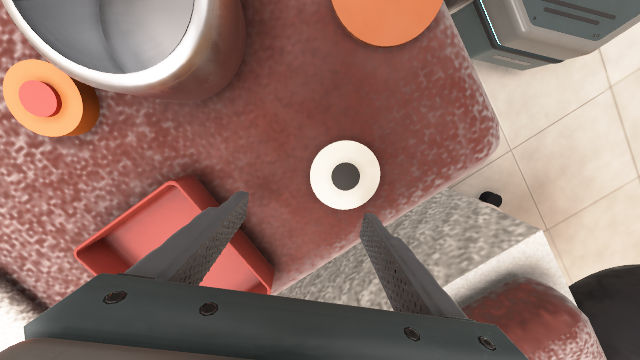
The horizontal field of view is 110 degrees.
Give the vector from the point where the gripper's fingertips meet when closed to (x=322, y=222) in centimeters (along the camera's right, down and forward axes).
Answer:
(1.5, 1.4, 3.7)

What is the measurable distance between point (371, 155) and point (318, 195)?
6.5 cm

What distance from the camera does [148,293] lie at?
63 mm

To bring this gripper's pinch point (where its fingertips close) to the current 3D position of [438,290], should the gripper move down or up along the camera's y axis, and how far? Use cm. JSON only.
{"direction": "down", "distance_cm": 2.2}

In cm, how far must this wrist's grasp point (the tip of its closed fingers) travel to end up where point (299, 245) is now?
5.9

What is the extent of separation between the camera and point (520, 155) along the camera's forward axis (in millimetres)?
981

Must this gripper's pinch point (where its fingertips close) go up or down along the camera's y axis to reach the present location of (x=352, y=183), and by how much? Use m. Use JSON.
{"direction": "up", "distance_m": 0.028}

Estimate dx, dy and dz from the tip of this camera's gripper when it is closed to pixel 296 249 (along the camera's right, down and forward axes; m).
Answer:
(-0.013, 0.044, 0.043)

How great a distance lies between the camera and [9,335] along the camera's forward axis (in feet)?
0.759

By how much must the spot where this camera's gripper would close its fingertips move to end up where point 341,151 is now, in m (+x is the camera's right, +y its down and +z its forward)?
(0.033, -0.059, 0.015)

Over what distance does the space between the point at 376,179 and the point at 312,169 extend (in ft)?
0.213

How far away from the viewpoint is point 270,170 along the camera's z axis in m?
0.227

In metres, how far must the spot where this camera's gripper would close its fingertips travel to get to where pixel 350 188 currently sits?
0.053

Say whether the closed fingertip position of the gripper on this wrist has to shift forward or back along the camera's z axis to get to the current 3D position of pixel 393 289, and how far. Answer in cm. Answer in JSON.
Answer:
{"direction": "back", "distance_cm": 7.6}

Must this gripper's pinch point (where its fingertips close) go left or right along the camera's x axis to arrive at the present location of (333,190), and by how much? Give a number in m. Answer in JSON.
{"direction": "right", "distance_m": 0.026}

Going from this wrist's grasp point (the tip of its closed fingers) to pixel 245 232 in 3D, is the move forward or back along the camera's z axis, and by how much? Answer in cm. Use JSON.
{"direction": "forward", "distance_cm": 3.6}

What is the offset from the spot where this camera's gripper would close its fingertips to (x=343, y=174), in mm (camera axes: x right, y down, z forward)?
(36, -37, 18)

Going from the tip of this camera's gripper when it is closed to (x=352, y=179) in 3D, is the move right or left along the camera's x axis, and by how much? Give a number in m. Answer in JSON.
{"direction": "right", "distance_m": 0.045}

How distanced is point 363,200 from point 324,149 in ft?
0.216

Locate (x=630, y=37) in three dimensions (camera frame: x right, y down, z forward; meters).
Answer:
(1.208, -0.554, 0.889)
